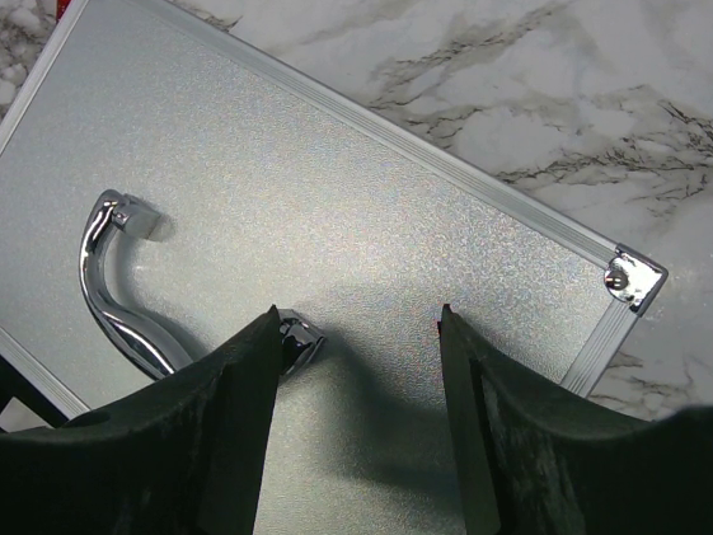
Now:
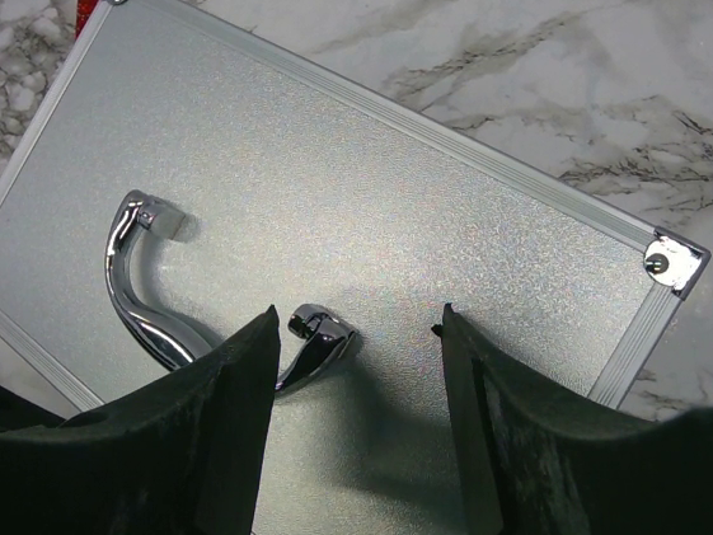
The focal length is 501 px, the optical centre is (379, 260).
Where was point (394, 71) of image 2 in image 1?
[382, 62]
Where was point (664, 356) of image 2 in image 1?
[650, 343]
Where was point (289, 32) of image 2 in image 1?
[275, 22]
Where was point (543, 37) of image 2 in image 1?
[530, 27]
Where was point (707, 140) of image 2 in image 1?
[692, 129]
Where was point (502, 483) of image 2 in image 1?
on the gripper
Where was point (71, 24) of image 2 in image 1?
[51, 15]
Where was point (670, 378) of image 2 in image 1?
[656, 364]
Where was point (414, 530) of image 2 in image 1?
[409, 520]
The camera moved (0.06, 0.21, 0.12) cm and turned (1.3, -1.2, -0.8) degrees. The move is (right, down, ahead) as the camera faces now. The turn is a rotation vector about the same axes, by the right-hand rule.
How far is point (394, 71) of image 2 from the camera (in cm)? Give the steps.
Same point in image 1: (382, 62)
Lens distortion: small
Without the rotation = (382, 62) rotated by (-1.3, 1.2, 0.8) degrees = (395, 75)
Disparity in y = 75 - 71 = 4 px, too small to triangulate
Depth ~ 34.3 cm
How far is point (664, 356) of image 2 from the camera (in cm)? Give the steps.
Same point in image 1: (650, 343)
Lens distortion: small
Without the rotation = (650, 343) rotated by (-1.3, 1.2, 0.8) degrees = (664, 360)
Disparity in y = 360 - 356 = 4 px, too small to triangulate
Depth ~ 27.7 cm
